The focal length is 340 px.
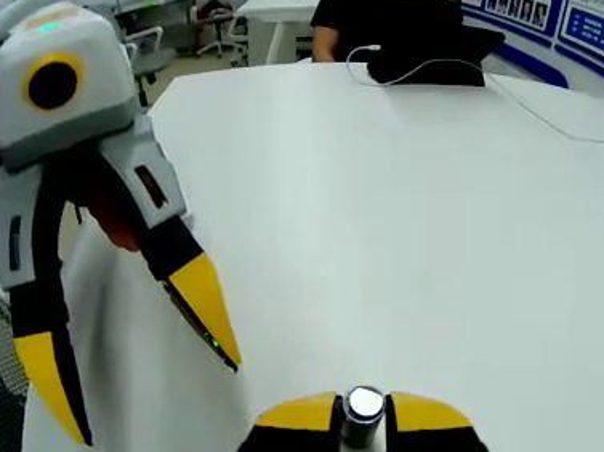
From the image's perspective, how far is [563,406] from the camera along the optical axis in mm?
131

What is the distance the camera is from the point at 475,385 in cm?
15.3

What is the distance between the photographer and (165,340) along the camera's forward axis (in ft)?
0.608

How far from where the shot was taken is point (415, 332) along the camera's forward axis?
183mm

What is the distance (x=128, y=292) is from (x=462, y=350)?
22.0 centimetres

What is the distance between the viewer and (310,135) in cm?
36.8

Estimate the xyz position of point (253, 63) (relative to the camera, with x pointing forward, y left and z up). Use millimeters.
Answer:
(2570, 444, 1339)

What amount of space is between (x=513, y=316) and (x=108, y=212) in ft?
0.827

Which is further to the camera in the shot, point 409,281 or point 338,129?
point 338,129

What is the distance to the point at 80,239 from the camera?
0.836 ft

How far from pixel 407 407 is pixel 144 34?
8.767 feet

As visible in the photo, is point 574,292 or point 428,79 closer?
point 574,292

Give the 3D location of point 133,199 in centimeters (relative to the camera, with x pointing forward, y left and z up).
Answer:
(13.8, 7.6, 1.2)

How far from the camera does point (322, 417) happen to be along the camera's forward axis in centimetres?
8.4

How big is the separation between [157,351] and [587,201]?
0.423 metres

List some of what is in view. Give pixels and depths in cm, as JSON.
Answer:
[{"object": "table", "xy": [399, 193], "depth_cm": 28.5}]

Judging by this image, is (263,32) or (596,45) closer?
(596,45)

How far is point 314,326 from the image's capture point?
0.628 ft
